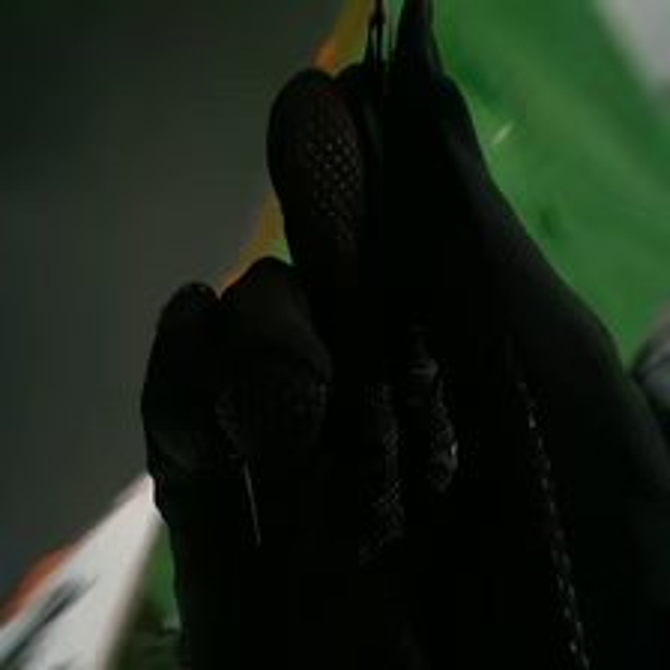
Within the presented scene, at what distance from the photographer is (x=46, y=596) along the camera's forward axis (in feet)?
0.772

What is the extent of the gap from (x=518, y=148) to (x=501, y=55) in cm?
19.6

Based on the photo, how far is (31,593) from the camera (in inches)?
8.51

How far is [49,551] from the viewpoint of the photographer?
218mm

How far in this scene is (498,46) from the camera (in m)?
1.140

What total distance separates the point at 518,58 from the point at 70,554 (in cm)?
136.1

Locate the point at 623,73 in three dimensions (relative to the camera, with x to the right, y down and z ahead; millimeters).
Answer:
(990, -506, 1163)

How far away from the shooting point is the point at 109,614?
1.320 feet

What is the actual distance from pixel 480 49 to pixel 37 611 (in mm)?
1317

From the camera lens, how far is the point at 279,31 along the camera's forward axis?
0.810 ft

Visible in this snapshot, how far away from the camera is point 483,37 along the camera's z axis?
3.732 ft

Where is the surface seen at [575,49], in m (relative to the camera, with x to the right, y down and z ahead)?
(0.807, -0.542, 1.138)

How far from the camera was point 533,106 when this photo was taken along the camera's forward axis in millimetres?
1176

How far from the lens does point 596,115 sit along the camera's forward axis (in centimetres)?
118.1

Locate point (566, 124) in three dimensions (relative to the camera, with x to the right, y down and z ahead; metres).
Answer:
(0.811, -0.417, 1.189)
